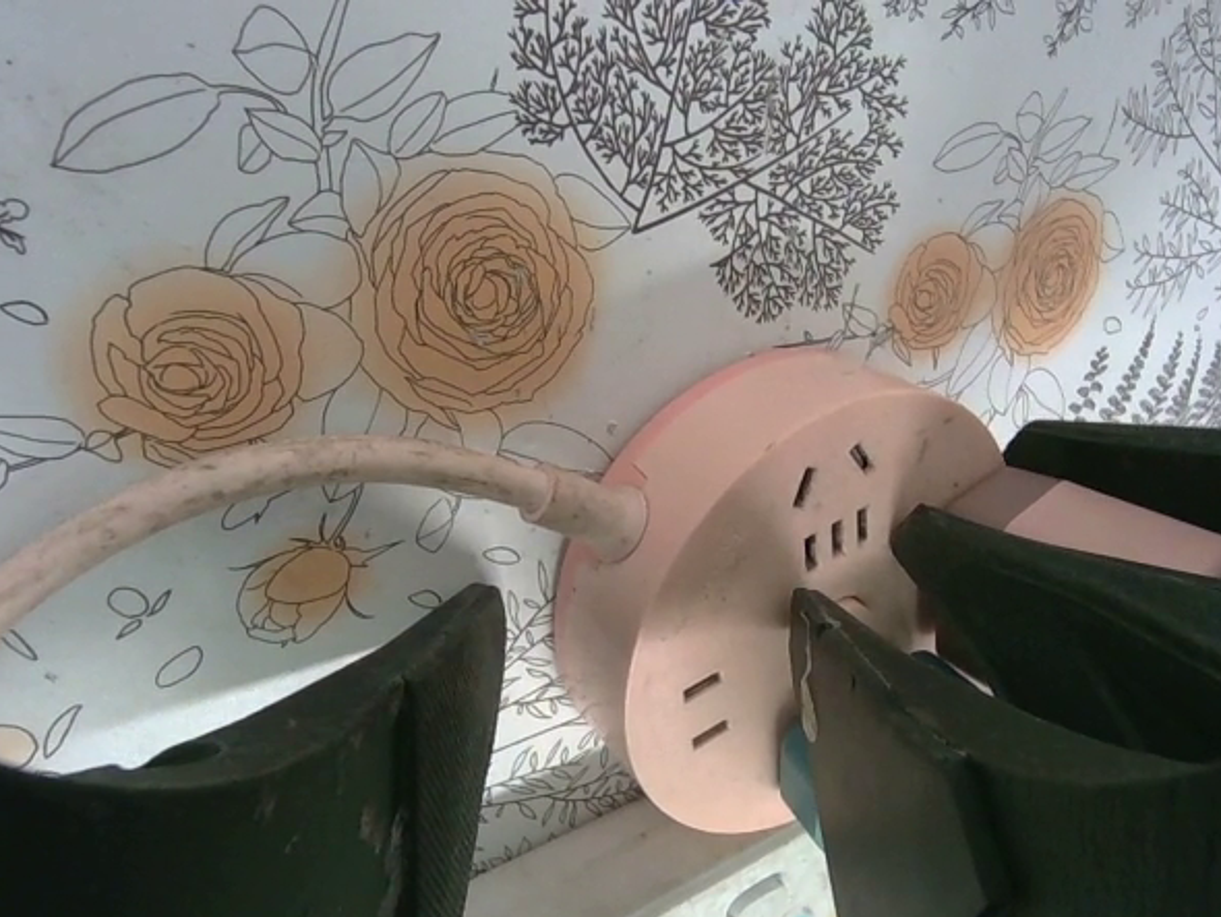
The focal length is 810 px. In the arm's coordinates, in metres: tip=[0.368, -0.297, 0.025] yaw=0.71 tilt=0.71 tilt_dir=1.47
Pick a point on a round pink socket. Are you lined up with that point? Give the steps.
Round pink socket: pixel (748, 599)
Spot straight below the gripper: (642, 600)
Offset right in the image ≈ 0.014 m
Offset up in the image ≈ 0.002 m
Image right, in the arm's axes = (cos(yaw), sin(yaw)) = (cos(0.71), sin(0.71)) = (0.758, 0.652)
Image up, in the arm's axes = (-sin(yaw), cos(yaw)) = (-0.652, 0.758)
Move = offset right × image right + offset up × image up = 0.014 × (0.758, 0.652) + 0.002 × (-0.652, 0.758) = (0.009, 0.011) m
Goal = tip + move = (0.368, -0.297) + (0.009, 0.011) = (0.377, -0.286) m
Length of the move = √(0.009² + 0.011²) = 0.014 m
Lined up (within 0.02 m)? 0.014 < 0.02, so yes
